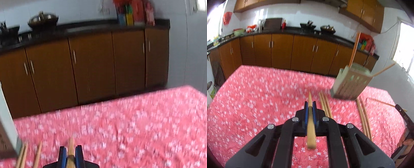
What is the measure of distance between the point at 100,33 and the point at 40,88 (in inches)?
28.70

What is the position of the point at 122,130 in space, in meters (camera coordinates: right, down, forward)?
(0.042, 0.094, 0.318)

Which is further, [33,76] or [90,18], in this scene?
[90,18]

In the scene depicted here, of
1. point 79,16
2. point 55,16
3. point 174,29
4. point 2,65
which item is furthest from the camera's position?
point 79,16

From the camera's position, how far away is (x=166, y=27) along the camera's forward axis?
5.252 feet

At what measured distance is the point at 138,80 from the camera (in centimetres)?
168.9

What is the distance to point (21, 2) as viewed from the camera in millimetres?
1433

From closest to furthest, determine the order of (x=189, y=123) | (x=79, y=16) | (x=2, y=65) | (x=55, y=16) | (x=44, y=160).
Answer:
(x=44, y=160) → (x=189, y=123) → (x=2, y=65) → (x=55, y=16) → (x=79, y=16)

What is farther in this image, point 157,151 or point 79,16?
point 79,16

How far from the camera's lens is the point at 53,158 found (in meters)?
0.244

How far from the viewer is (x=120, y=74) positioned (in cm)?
158.3

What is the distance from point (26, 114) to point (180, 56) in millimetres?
1708

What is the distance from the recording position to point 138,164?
0.755 ft

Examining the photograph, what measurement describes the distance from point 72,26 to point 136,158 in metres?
1.758

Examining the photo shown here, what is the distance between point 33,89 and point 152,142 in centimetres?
123.1

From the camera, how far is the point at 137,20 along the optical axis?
1.675 metres

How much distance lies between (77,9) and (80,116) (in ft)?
5.491

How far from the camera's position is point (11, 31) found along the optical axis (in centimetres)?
121.0

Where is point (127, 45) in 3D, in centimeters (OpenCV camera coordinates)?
(24.6, -37.5, 150.1)

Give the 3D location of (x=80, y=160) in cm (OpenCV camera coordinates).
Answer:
(-1.3, 4.8, 9.0)

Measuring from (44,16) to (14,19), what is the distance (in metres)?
0.484

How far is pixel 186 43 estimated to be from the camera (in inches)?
57.13

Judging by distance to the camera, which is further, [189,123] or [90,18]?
[90,18]
